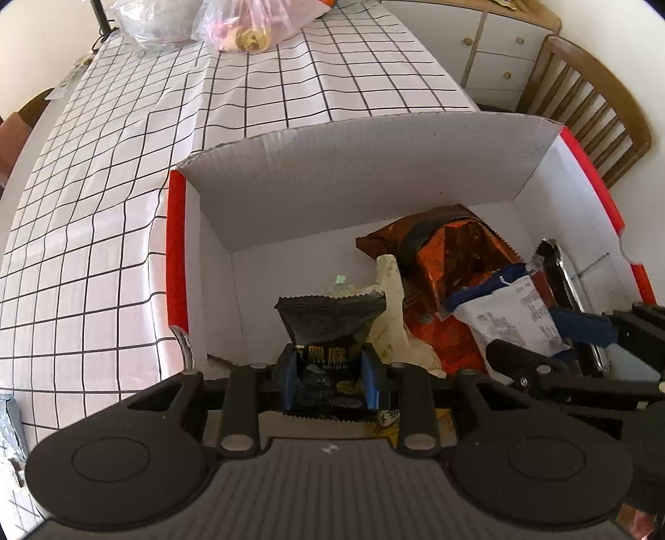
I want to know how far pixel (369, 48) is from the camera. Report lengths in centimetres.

About 37.8 cm.

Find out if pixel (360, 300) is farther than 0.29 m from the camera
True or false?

False.

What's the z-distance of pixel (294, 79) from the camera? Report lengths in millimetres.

About 344 mm.

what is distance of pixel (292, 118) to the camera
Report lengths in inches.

About 12.3 in.

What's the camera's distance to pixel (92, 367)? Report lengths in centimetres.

About 21.1 cm.

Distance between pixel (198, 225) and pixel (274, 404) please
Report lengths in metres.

About 0.110 m.

